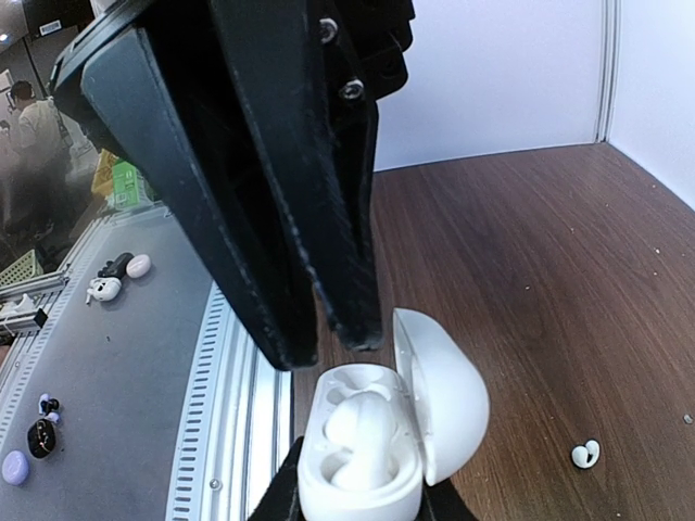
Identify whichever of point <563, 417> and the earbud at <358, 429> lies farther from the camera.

point <563, 417>

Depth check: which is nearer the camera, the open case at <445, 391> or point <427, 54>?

the open case at <445, 391>

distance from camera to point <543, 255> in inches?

approximately 17.8 inches

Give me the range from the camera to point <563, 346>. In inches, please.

approximately 13.5 inches

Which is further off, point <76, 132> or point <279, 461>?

point <76, 132>

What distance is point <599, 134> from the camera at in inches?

approximately 28.3 inches

